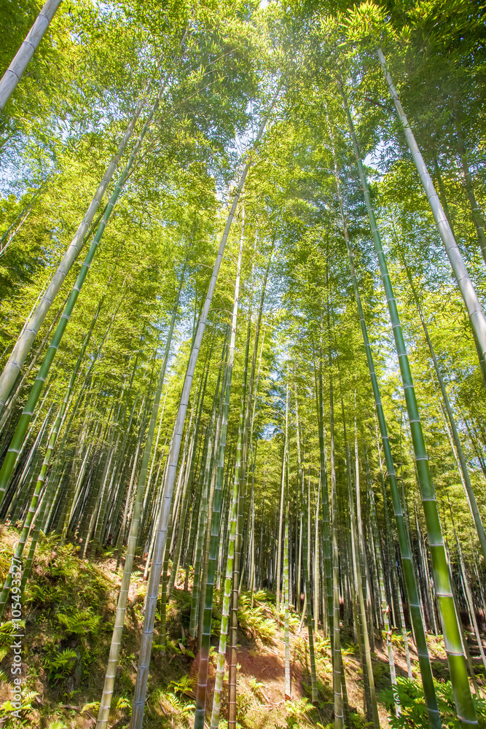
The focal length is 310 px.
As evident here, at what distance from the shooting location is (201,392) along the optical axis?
20.1ft

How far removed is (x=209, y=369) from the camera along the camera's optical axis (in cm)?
639

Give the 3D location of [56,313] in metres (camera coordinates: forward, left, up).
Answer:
(5.33, 3.17, 0.87)

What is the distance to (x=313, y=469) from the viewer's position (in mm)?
9039

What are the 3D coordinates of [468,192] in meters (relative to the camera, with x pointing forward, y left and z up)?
(2.93, -2.10, 1.61)

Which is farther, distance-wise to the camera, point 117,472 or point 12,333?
point 117,472

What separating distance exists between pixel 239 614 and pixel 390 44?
887 cm

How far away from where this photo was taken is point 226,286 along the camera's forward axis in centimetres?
479

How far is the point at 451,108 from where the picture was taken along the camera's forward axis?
2680 mm

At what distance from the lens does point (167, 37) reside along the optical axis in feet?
11.0

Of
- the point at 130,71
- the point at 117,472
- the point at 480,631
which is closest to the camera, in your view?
the point at 130,71

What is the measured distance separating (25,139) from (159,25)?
7.43 feet

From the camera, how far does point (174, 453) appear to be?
2.46 metres

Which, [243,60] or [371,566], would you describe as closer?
[243,60]

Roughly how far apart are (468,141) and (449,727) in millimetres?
4876

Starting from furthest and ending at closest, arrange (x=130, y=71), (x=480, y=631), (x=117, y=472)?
(x=480, y=631), (x=117, y=472), (x=130, y=71)

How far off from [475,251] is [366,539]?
10999 millimetres

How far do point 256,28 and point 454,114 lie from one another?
279cm

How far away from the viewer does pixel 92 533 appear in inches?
276

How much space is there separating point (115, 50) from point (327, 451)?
24.5ft

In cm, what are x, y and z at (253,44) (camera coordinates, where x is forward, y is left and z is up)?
(373, -12, 380)

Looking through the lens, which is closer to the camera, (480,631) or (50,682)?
(50,682)

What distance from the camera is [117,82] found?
3.25m
